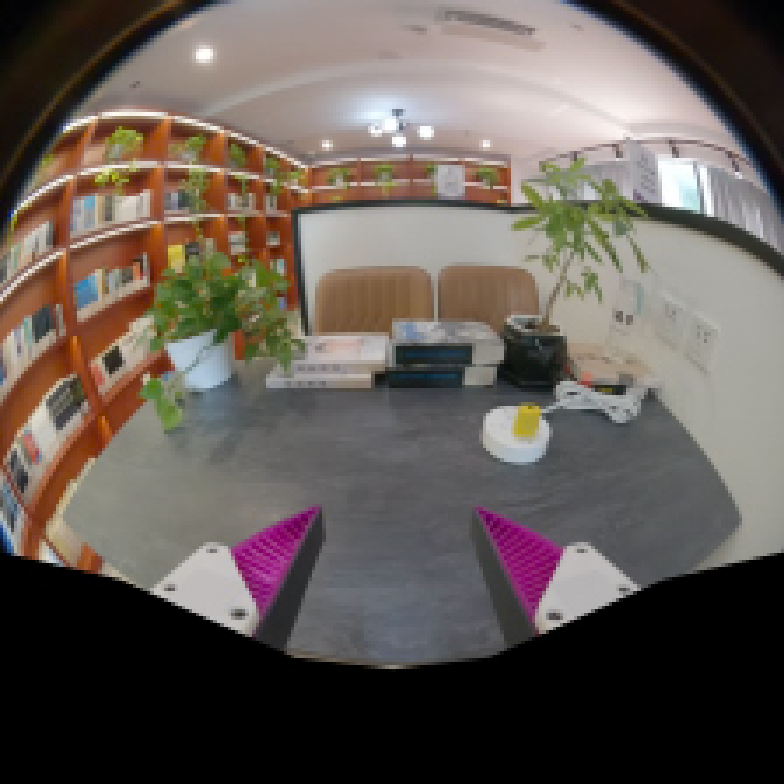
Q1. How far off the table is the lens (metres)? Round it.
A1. 0.28

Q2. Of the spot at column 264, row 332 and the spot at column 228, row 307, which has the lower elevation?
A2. spot at column 264, row 332

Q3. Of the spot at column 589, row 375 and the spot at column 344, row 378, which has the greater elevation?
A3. spot at column 589, row 375

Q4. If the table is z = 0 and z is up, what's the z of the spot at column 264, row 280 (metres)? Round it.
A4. 0.21

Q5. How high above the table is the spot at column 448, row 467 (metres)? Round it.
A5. 0.00

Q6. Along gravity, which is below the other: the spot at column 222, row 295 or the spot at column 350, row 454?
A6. spot at column 350, row 454

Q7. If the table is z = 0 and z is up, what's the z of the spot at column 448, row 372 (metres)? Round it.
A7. 0.03

